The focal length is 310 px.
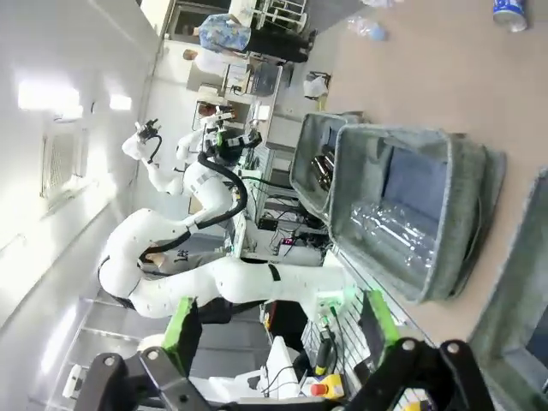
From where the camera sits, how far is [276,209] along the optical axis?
260.9 centimetres

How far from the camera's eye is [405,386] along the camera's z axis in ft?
0.296

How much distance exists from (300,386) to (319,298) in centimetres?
31.4

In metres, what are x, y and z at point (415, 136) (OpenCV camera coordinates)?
(0.183, -0.095, 0.360)

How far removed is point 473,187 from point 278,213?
7.523 feet

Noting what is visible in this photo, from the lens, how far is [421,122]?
0.490m

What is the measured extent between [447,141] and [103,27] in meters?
3.604

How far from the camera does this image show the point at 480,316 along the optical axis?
239mm

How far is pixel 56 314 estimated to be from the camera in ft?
8.212

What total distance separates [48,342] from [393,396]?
3.389m

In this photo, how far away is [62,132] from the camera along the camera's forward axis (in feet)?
7.731

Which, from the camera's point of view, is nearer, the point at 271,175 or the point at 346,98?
the point at 346,98

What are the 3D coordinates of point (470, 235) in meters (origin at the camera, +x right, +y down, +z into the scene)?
(0.241, 0.031, 0.323)

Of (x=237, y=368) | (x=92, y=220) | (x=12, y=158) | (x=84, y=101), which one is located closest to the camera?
(x=12, y=158)

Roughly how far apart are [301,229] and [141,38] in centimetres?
381.0

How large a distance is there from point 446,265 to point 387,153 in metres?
0.296

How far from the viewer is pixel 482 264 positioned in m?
0.332

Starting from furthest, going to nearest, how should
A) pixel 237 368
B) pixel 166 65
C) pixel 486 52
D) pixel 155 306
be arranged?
pixel 166 65 > pixel 237 368 > pixel 155 306 > pixel 486 52

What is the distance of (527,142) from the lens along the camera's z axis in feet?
0.906

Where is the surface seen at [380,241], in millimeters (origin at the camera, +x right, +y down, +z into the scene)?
(201, 59, 555)

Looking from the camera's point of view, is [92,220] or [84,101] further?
[92,220]

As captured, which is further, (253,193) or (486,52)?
(253,193)

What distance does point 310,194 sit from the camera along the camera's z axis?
83.1 cm
